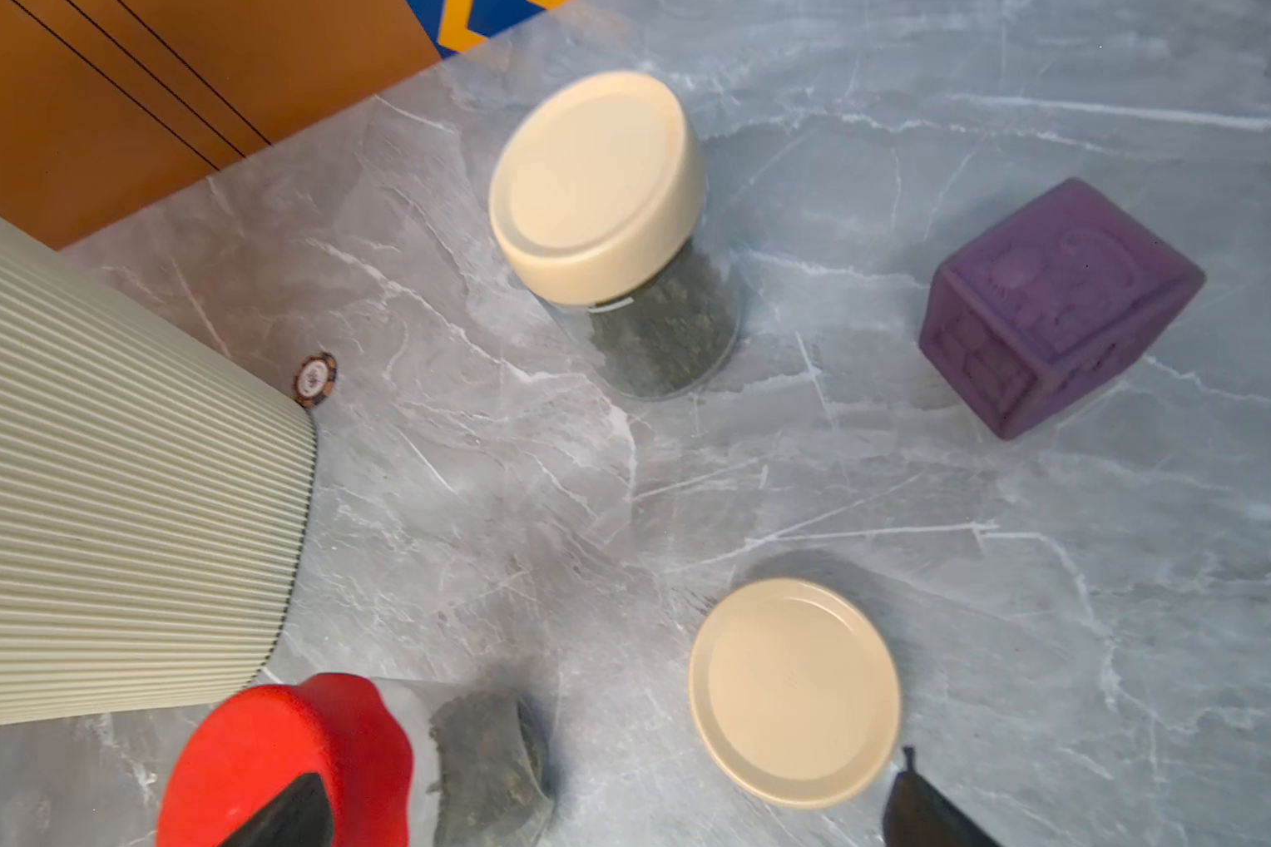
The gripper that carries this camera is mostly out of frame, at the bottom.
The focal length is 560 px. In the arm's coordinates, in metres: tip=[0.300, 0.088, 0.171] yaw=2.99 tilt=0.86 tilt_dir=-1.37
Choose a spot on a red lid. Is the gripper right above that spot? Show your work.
Red lid: pixel (321, 726)
Spot straight below the gripper: (746, 740)
Offset right in the picture ≈ -0.098 m
Offset up in the picture ≈ 0.007 m
Picture right, in the arm's axes = (cos(yaw), sin(yaw)) = (cos(2.99), sin(2.99)) = (-0.989, 0.151)
Picture up, in the arm's axes = (-sin(yaw), cos(yaw)) = (-0.151, -0.989)
Move = offset right × picture right + offset up × picture up = -0.098 × (-0.989, 0.151) + 0.007 × (-0.151, -0.989) = (0.096, -0.022) m
Goal = tip + move = (0.300, 0.088) + (0.096, -0.022) = (0.396, 0.066) m
Distance to move = √(0.096² + (-0.022)²) = 0.098 m
Lined up (within 0.02 m)? 0.098 ≥ 0.02, so no
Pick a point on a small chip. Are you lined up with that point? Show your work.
Small chip: pixel (316, 376)
Spot straight below the gripper: (746, 740)
Offset right in the picture ≈ -0.293 m
Offset up in the picture ≈ 0.217 m
Picture right, in the arm's axes = (cos(yaw), sin(yaw)) = (cos(2.99), sin(2.99)) = (-0.989, 0.151)
Picture up, in the arm's axes = (-sin(yaw), cos(yaw)) = (-0.151, -0.989)
Move = offset right × picture right + offset up × picture up = -0.293 × (-0.989, 0.151) + 0.217 × (-0.151, -0.989) = (0.257, -0.259) m
Goal = tip + move = (0.300, 0.088) + (0.257, -0.259) = (0.557, -0.171) m
Distance to move = √(0.257² + (-0.259)²) = 0.365 m
Lined up (within 0.02 m)? 0.365 ≥ 0.02, so no
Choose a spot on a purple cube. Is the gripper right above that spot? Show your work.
Purple cube: pixel (1053, 299)
Spot straight below the gripper: (746, 740)
Offset right in the picture ≈ 0.120 m
Offset up in the picture ≈ 0.137 m
Picture right, in the arm's axes = (cos(yaw), sin(yaw)) = (cos(2.99), sin(2.99)) = (-0.989, 0.151)
Picture up, in the arm's axes = (-sin(yaw), cos(yaw)) = (-0.151, -0.989)
Move = offset right × picture right + offset up × picture up = 0.120 × (-0.989, 0.151) + 0.137 × (-0.151, -0.989) = (-0.139, -0.117) m
Goal = tip + move = (0.300, 0.088) + (-0.139, -0.117) = (0.161, -0.029) m
Distance to move = √((-0.139)² + (-0.117)²) = 0.182 m
Lined up (within 0.02 m)? 0.182 ≥ 0.02, so no
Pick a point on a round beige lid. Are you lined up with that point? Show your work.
Round beige lid: pixel (599, 181)
Spot straight below the gripper: (746, 740)
Offset right in the picture ≈ -0.024 m
Offset up in the picture ≈ 0.179 m
Picture right, in the arm's axes = (cos(yaw), sin(yaw)) = (cos(2.99), sin(2.99)) = (-0.989, 0.151)
Picture up, in the arm's axes = (-sin(yaw), cos(yaw)) = (-0.151, -0.989)
Move = offset right × picture right + offset up × picture up = -0.024 × (-0.989, 0.151) + 0.179 × (-0.151, -0.989) = (-0.003, -0.181) m
Goal = tip + move = (0.300, 0.088) + (-0.003, -0.181) = (0.297, -0.093) m
Distance to move = √((-0.003)² + (-0.181)²) = 0.181 m
Lined up (within 0.02 m)? 0.181 ≥ 0.02, so no
